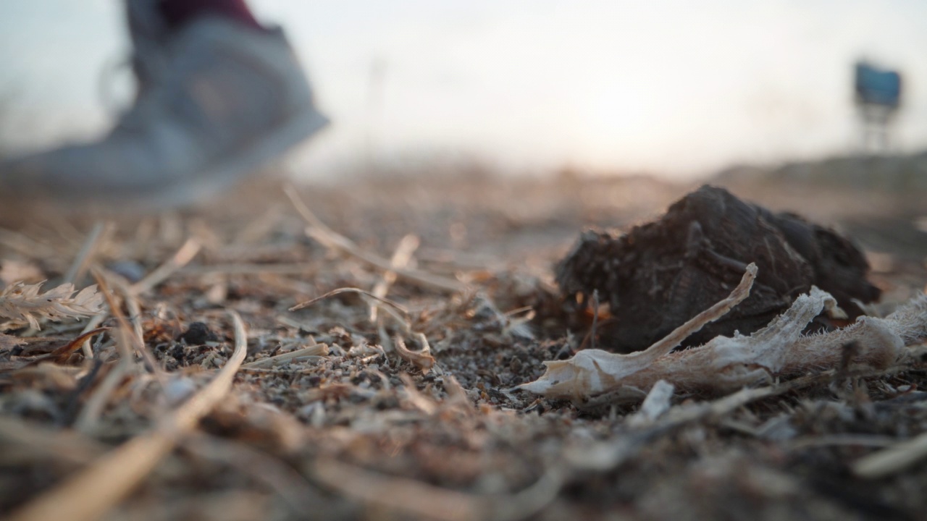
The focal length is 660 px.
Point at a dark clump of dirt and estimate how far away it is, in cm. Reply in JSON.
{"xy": [709, 269], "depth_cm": 14.9}
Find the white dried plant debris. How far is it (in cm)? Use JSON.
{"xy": [735, 354], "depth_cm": 12.0}
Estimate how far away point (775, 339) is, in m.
0.123
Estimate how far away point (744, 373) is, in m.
0.119
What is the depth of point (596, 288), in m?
0.162
